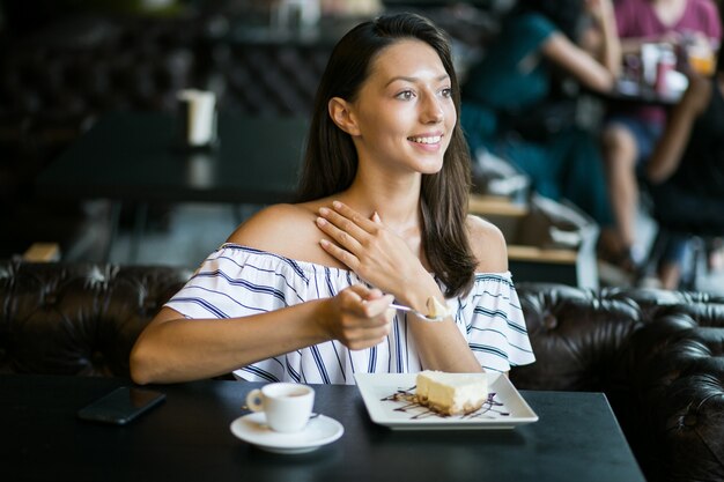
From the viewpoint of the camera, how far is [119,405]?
5.68 feet

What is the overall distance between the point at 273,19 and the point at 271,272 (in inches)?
231

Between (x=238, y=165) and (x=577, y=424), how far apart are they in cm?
208

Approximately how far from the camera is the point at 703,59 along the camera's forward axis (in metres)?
5.48

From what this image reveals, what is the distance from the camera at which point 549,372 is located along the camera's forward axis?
2.55 meters

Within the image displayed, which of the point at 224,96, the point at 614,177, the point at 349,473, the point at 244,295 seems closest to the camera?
the point at 349,473

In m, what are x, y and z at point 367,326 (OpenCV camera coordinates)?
(0.01, 0.13, 1.71)

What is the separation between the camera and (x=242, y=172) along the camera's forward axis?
11.6 feet

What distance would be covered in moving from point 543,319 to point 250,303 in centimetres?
81

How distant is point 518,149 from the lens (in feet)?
17.6

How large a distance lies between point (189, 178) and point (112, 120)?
91 cm

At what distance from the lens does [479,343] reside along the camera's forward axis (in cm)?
218

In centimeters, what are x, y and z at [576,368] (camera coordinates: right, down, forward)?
(47, 28, 255)

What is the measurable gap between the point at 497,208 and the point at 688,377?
1.62 metres

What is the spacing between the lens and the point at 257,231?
6.80 feet

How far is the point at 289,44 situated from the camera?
6.89 meters

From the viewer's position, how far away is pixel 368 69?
2.14 metres

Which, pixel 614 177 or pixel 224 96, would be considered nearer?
pixel 614 177

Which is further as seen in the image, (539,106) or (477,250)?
(539,106)

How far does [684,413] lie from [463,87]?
10.6 ft

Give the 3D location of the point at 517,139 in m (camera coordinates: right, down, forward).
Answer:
(0.72, -0.47, 5.37)

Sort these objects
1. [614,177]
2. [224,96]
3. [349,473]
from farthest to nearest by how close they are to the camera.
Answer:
[224,96], [614,177], [349,473]

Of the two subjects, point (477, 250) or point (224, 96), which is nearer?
point (477, 250)
